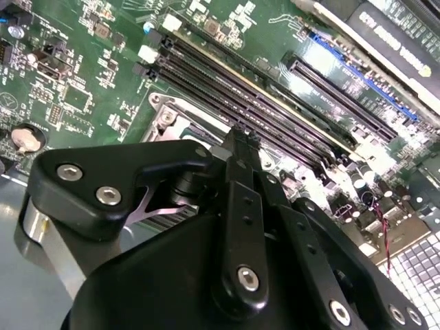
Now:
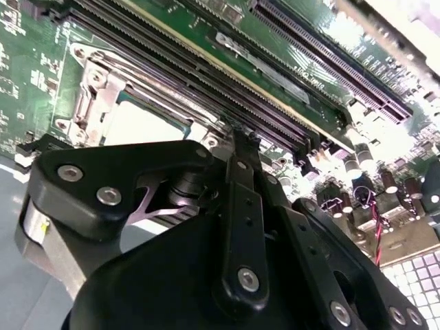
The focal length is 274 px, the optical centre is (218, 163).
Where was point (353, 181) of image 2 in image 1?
[359, 189]
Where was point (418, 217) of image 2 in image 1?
[410, 215]
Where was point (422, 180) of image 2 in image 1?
[407, 186]
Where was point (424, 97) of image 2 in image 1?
[402, 124]
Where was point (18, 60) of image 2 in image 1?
[102, 107]
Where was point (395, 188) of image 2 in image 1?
[391, 192]
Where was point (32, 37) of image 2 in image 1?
[119, 89]
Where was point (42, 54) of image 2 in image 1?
[124, 101]
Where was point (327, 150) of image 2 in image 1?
[341, 164]
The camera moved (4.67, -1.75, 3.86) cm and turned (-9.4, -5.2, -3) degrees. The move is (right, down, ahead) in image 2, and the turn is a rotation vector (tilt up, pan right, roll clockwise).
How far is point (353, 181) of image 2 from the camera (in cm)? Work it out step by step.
In image 1: (359, 189)
Lens distortion: small
Without the rotation = (359, 189) rotated by (9.4, 5.2, 3) degrees = (391, 152)
Parallax in x = 391 - 353 = 38 px
Pixels from centre = 391 - 218 = 173 px
Depth = (focal length * move right - pixels from centre * move ahead) / parallax = (274 * 4.67 - 173 * 3.86) / 38 = (1279.58 - 667.78) / 38 = 611.8 / 38 = 16.1 cm
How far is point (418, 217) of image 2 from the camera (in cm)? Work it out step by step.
In image 1: (410, 215)
Lens distortion: small
Without the rotation = (410, 215) rotated by (9.4, 5.2, 3) degrees = (443, 183)
Parallax in y = 183 - 217 = -34 px
Pixels from centre = 183 - 163 = 20 px
Depth = (focal length * move down - pixels from centre * move ahead) / parallax = (274 * (-1.75) - 20 * 3.86) / (-34) = (-479.5 - 77.2) / (-34) = -556.7 / (-34) = 16.4 cm
